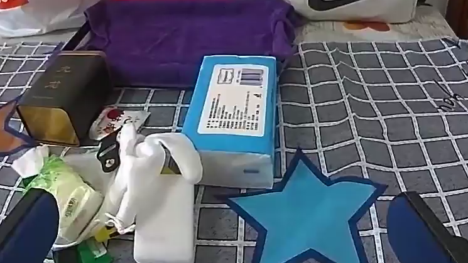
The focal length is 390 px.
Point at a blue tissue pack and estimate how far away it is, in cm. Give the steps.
Location: (231, 111)
Endpoints: (185, 120), (275, 123)
Size in pixels = √((275 − 185)² + (123 − 120)²) = 90 px
Real size ≈ 8.9 cm
Distance = focal length × real size ÷ size in pixels = 390 × 8.9 ÷ 90 = 38.6 cm
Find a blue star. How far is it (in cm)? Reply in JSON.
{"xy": [301, 219], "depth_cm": 34.1}
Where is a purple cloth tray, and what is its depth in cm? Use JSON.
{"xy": [154, 43], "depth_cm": 61.6}
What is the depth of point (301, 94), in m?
0.497
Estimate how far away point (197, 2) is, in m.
0.664
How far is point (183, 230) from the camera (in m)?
0.311
